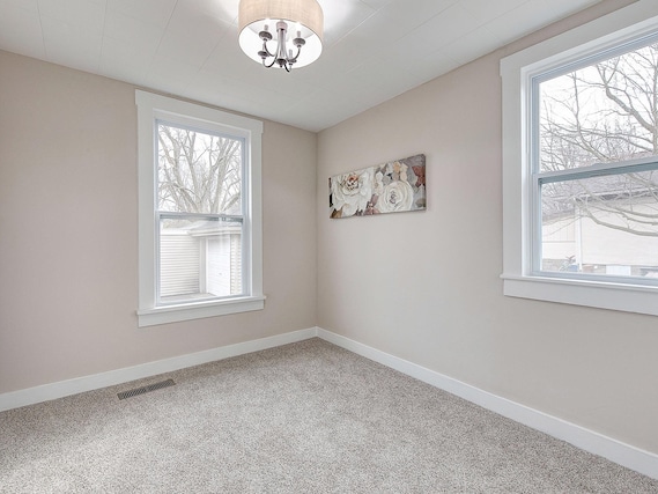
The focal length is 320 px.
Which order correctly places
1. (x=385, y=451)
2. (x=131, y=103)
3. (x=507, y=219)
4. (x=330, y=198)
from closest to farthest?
(x=385, y=451)
(x=507, y=219)
(x=131, y=103)
(x=330, y=198)

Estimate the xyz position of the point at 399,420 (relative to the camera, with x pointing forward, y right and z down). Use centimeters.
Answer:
(221, 47, 117)

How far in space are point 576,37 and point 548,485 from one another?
8.06 feet

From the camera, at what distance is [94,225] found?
2.57 meters

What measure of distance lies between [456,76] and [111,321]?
11.2 ft

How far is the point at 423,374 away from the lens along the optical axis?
2.81m

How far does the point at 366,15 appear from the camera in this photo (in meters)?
1.95

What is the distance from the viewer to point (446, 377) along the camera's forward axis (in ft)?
8.70

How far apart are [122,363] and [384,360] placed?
2346mm

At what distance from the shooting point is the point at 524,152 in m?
2.21

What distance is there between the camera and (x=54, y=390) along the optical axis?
2.41 metres

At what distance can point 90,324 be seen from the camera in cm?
257

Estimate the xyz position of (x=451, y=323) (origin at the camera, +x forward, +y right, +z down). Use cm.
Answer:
(263, 98, 61)

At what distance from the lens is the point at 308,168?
392cm

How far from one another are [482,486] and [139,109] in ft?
11.7

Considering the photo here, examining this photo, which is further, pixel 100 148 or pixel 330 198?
pixel 330 198

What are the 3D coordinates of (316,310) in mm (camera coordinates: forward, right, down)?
(4040, -166, 791)

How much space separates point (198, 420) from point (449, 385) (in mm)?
1903

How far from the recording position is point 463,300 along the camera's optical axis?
2.55 meters

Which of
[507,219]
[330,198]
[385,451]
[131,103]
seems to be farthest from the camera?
[330,198]

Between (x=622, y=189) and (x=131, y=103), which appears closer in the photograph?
(x=622, y=189)

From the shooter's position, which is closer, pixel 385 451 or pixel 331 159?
pixel 385 451

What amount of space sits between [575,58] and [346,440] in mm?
2715
